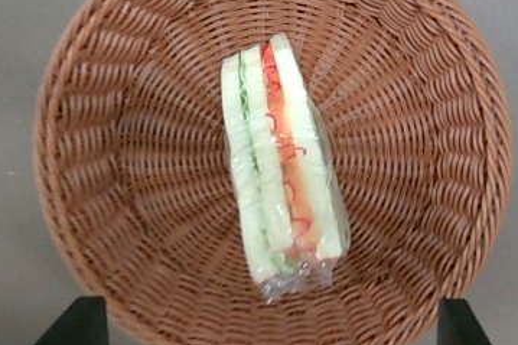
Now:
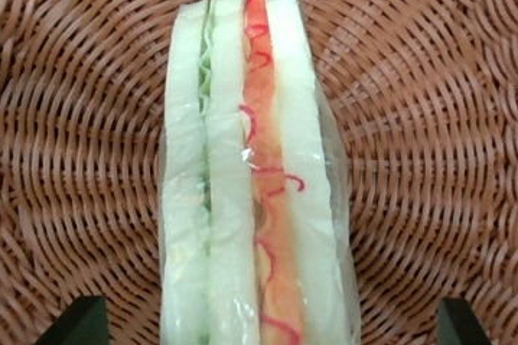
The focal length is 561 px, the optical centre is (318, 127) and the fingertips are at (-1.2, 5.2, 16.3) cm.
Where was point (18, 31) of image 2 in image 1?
[124, 85]
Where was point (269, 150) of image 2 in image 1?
[285, 135]
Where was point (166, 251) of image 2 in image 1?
[240, 192]
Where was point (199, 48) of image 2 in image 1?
[239, 84]
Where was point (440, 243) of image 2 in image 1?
[401, 185]
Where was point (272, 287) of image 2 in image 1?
[295, 202]
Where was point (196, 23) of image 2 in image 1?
[234, 69]
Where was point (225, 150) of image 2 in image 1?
[262, 138]
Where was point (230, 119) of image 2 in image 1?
[262, 121]
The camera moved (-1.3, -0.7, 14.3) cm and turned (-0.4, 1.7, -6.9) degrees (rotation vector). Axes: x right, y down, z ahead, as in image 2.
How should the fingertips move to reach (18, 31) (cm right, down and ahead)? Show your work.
Same point in image 1: (124, 85)
Lens distortion: small
With the camera's turn undone = (124, 85) rotated by (0.4, -1.7, 6.9) degrees = (112, 56)
Disparity in x = 112 - 18 = 94 px
Pixels from centre = 112 - 318 = -206 px
Depth = (focal length · move right - pixels from centre · move ahead) / disparity = (561 · (-1.3) - (-206) · 14.3) / 94 = (-729.3 - (-2945.8)) / 94 = 2216.5 / 94 = 23.6 cm
Right of the camera = (x - centre x) · depth / focal length = (18 - 318) · 23.6 / 561 = -12.6 cm
Down from the camera = (y - centre y) · depth / focal length = (31 - 127) · 23.6 / 561 = -4.0 cm
Offset = (right, down, depth) - fingertips = (-12.6, -4.0, 23.6) - (-1.2, 5.2, 16.3) = (-11.4, -9.2, 7.3) cm
Between the fingers? no
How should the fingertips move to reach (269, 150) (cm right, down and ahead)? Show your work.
Same point in image 1: (285, 135)
Lens distortion: small
With the camera's turn undone = (285, 135) rotated by (0.4, -1.7, 6.9) degrees = (268, 126)
Disparity in y = 126 - 150 = -24 px
Pixels from centre = 126 - 127 = -1 px
Depth = (focal length · move down - pixels from centre · move ahead) / disparity = (561 · (-0.7) - (-1) · 14.3) / (-24) = (-392.7 - (-14.3)) / (-24) = -378.4 / (-24) = 15.8 cm
Right of the camera = (x - centre x) · depth / focal length = (269 - 318) · 15.8 / 561 = -1.4 cm
Down from the camera = (y - centre y) · depth / focal length = (150 - 127) · 15.8 / 561 = 0.6 cm
Offset = (right, down, depth) - fingertips = (-1.4, 0.6, 15.8) - (-1.2, 5.2, 16.3) = (-0.2, -4.6, -0.5) cm
Between the fingers? no
